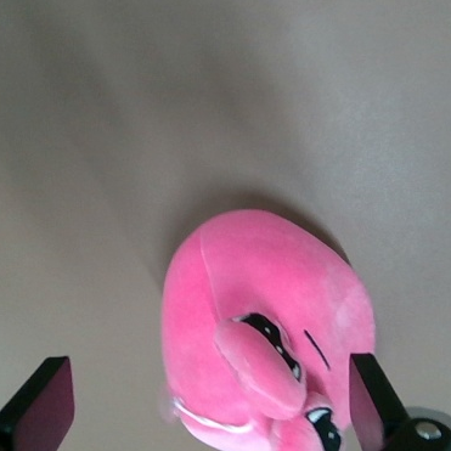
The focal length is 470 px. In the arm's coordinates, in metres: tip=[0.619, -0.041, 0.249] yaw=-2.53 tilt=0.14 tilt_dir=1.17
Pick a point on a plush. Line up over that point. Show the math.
Plush: pixel (264, 348)
Spot straight below the gripper: (255, 225)
Gap right in the picture ≈ 0.013 m
Gap up in the picture ≈ -0.039 m
Picture right, in the arm's axes = (cos(yaw), sin(yaw)) = (cos(-2.53), sin(-2.53)) = (-0.819, -0.574)
Picture up, in the arm's axes = (-sin(yaw), cos(yaw)) = (0.574, -0.819)
Move = gap right * picture right + gap up * picture up = 0.013 * (-0.819, -0.574) + (-0.039) * (0.574, -0.819) = (-0.033, 0.024) m
Target = tip + move = (0.619, -0.041) + (-0.033, 0.024) = (0.586, -0.017) m
Length of the move = sqrt((-0.033)^2 + 0.024^2) = 0.041 m
Already lined up (within 0.02 m)? 0.041 >= 0.02, so no
